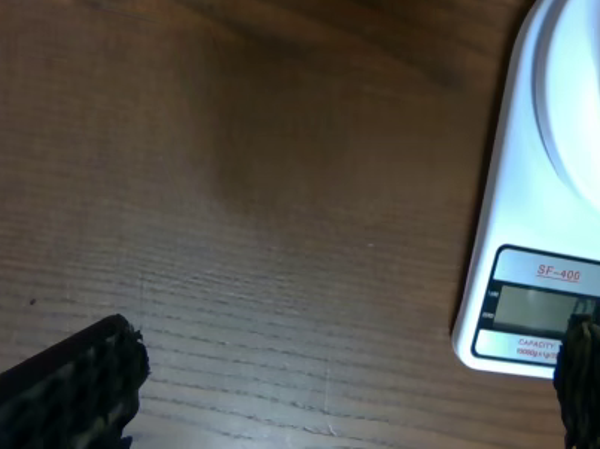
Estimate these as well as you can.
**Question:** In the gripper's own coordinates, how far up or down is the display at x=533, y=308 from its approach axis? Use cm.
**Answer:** The TCP, moving up or down in the gripper's own frame to center on the display at x=533, y=308, needs to go 8.2 cm down.

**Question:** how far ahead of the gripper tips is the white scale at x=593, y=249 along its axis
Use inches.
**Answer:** 4.8 in ahead.

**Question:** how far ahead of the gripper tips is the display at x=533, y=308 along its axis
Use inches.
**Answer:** 4.2 in ahead.

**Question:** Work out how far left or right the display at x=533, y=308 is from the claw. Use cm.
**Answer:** Roughly 8.4 cm to the right.

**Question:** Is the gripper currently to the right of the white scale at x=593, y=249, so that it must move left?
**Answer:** no

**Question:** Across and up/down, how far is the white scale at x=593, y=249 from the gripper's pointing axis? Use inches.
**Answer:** Move the gripper 4.4 in to the right and 2.3 in down.

